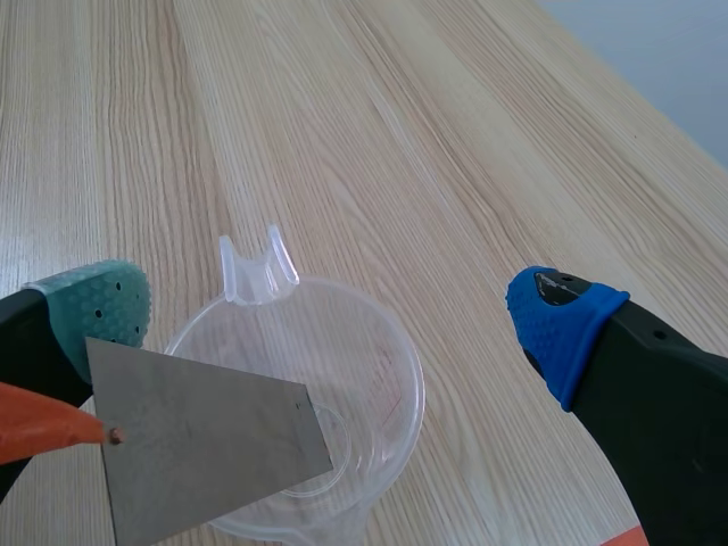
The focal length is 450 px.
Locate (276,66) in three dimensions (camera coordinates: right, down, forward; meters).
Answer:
(-0.087, -0.188, 0.407)

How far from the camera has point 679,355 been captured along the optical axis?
0.219 feet

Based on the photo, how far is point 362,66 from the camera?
1.368 feet

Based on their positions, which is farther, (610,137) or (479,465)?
(610,137)

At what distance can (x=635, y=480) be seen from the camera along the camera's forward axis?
0.077m

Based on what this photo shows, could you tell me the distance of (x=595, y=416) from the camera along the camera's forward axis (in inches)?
3.44

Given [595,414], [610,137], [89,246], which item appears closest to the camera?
[595,414]

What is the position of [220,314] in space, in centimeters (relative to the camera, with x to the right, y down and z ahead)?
(-9.1, 2.6, 26.7)

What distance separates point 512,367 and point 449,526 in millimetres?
94

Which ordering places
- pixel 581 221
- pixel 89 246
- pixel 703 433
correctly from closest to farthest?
pixel 703 433
pixel 89 246
pixel 581 221

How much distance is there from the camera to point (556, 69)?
0.440m

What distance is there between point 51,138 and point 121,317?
33.2 centimetres

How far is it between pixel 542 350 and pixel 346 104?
0.334m

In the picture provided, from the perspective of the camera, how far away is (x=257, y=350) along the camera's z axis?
257 millimetres

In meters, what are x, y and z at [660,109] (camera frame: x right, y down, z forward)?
(0.291, -0.162, 0.442)

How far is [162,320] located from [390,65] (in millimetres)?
310

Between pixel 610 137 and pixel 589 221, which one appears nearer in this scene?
pixel 589 221

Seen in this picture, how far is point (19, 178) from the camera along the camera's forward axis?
314mm

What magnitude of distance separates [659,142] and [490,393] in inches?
11.63

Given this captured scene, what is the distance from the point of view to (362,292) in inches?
11.04

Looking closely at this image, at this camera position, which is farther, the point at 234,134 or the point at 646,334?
the point at 234,134

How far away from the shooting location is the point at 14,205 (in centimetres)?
30.0

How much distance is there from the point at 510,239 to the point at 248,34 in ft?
1.065
